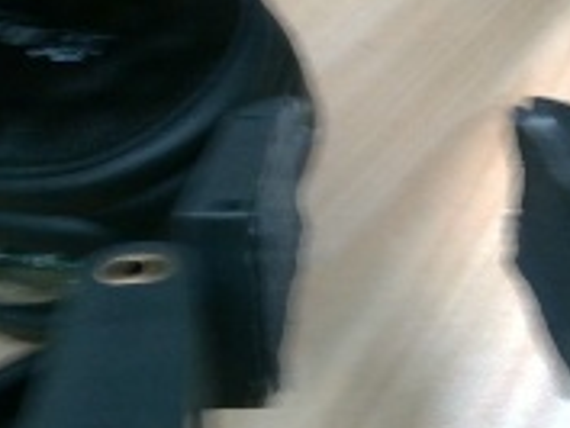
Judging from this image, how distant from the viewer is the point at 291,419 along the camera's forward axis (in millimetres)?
122

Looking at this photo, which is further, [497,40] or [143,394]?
[497,40]

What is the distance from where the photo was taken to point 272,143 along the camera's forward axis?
0.272 ft

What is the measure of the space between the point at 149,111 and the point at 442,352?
7.1cm

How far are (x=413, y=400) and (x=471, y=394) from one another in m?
0.011

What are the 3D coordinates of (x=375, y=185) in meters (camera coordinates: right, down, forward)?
(0.020, -0.006, 0.149)

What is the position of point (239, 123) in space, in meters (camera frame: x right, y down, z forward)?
(-0.005, -0.011, 0.087)

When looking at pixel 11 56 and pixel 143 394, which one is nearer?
pixel 143 394

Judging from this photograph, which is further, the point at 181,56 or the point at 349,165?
the point at 349,165

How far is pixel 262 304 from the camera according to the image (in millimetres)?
73

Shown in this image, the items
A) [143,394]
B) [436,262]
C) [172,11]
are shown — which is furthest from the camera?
[436,262]

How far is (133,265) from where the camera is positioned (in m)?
0.070

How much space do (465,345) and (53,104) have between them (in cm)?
8.3

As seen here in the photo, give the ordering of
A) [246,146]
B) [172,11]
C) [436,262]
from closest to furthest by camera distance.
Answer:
[246,146]
[172,11]
[436,262]

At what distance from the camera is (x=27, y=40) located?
0.096m

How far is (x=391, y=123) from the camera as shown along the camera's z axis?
6.25 inches

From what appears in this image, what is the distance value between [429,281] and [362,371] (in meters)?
0.023

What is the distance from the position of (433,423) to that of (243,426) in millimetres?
33

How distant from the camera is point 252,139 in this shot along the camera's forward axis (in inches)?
3.28

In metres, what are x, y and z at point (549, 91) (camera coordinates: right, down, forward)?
(0.065, -0.030, 0.165)

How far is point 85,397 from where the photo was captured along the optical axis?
5.6 cm

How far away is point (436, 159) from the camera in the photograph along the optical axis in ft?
0.503
